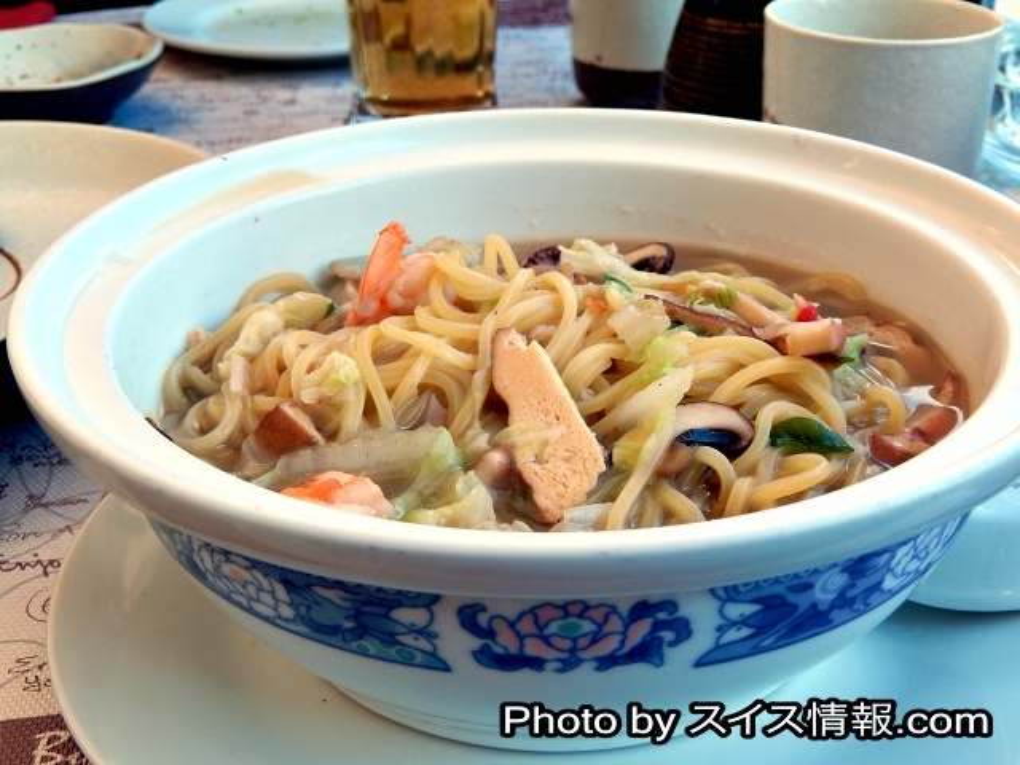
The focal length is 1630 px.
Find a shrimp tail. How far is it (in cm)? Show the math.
Position in the image: (378, 276)
Opposite edges: (359, 325), (399, 223)
Size in the image = sqrt((399 - 359)**2 + (325 - 223)**2) = 110 px
True size ~ 2.7 cm
Depth = focal length * true size / size in the image = 1630 * 2.7 / 110 = 40.0 cm
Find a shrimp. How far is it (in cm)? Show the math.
Position in the image: (343, 493)
Opposite edges: (281, 490), (392, 506)
Size in the image = sqrt((392 - 281)**2 + (506 - 490)**2) = 112 px
True size ~ 2.2 cm
Depth = focal length * true size / size in the image = 1630 * 2.2 / 112 = 32.0 cm
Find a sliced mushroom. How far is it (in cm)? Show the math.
Position in the image: (705, 434)
Opposite edges: (655, 469), (745, 416)
Size in the image = sqrt((745 - 655)**2 + (469 - 416)**2) = 104 px
True size ~ 2.3 cm
Depth = focal length * true size / size in the image = 1630 * 2.3 / 104 = 36.0 cm
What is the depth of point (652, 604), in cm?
27.8
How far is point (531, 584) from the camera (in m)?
0.268
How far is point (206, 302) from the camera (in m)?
0.406
